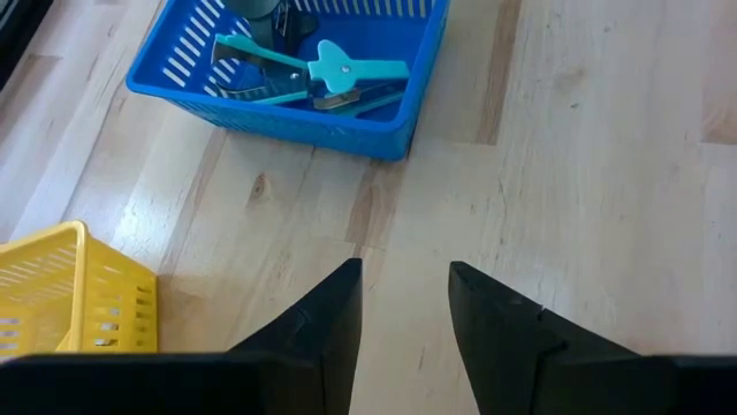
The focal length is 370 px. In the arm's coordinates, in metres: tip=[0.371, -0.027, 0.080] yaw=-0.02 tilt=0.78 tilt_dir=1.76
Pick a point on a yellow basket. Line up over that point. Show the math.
Yellow basket: at (77, 289)
Where the gripper would land: (425, 314)
Error right in the image ≈ -0.147 m
Error up in the image ≈ 0.007 m
Image right, in the arm's axes = (cos(yaw), sin(yaw)) = (cos(-0.02), sin(-0.02)) = (1.000, -0.020)
Image up, in the arm's axes = (-sin(yaw), cos(yaw)) = (0.020, 1.000)
Move = error right × image right + error up × image up = -0.147 × (1.000, -0.020) + 0.007 × (0.020, 1.000) = (-0.147, 0.010) m
New position = tip + move = (0.371, -0.027) + (-0.147, 0.010) = (0.224, -0.017) m
Length of the move = √((-0.147)² + 0.010²) = 0.147 m
Lined up already (within 0.02 m)? 0.147 ≥ 0.02, so no
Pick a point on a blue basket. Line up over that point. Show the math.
Blue basket: at (382, 29)
Where the gripper would land: (425, 314)
Error right in the image ≈ -0.015 m
Error up in the image ≈ 0.173 m
Image right, in the arm's axes = (cos(yaw), sin(yaw)) = (cos(-0.02), sin(-0.02)) = (1.000, -0.020)
Image up, in the arm's axes = (-sin(yaw), cos(yaw)) = (0.020, 1.000)
Move = error right × image right + error up × image up = -0.015 × (1.000, -0.020) + 0.173 × (0.020, 1.000) = (-0.012, 0.173) m
New position = tip + move = (0.371, -0.027) + (-0.012, 0.173) = (0.359, 0.146) m
Length of the move = √((-0.012)² + 0.173²) = 0.173 m
Lined up already (within 0.02 m)? 0.173 ≥ 0.02, so no
